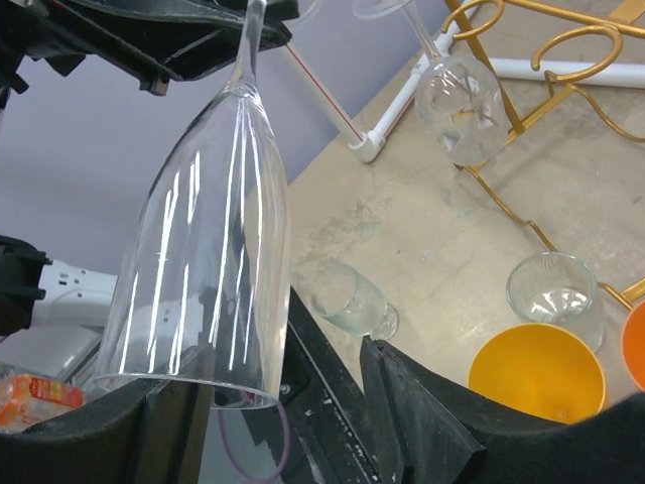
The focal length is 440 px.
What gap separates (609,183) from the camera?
19.87 inches

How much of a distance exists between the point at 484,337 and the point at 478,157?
211 mm

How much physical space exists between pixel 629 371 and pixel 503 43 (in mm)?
582

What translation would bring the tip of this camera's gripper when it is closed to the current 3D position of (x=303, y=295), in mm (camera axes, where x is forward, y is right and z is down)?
(537, -19, 56)

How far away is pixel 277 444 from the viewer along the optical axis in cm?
57.3

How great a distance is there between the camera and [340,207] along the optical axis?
0.73 metres

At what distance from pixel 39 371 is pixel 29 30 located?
898 millimetres

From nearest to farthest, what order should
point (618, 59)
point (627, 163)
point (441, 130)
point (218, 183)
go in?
point (218, 183), point (441, 130), point (627, 163), point (618, 59)

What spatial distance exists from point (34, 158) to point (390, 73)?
0.63 meters

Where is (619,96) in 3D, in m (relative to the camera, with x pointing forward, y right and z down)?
(0.547, 0.356, -0.175)

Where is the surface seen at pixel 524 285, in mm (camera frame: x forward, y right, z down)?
(409, 183, 40)

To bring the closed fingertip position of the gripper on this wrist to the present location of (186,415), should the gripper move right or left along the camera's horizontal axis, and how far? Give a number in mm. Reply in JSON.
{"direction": "left", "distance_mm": 17}

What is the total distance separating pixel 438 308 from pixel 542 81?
0.35m

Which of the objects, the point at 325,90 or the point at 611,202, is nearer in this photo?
the point at 611,202

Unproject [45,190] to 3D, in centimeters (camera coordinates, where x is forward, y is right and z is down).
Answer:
(66.7, -44.1, -8.3)

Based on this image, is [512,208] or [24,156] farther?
[24,156]

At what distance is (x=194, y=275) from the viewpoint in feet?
0.43

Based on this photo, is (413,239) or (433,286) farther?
(413,239)

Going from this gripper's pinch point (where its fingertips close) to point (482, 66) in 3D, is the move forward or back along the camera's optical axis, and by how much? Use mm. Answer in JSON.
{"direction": "forward", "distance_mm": 219}

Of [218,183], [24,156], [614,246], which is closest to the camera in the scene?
[218,183]

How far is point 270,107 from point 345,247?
0.29 m

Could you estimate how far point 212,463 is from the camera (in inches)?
24.47

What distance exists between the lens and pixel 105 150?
0.68 m

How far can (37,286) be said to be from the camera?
452mm

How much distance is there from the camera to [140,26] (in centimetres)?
23.6

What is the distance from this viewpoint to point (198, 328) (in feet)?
0.40

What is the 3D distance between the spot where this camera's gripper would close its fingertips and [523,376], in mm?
279
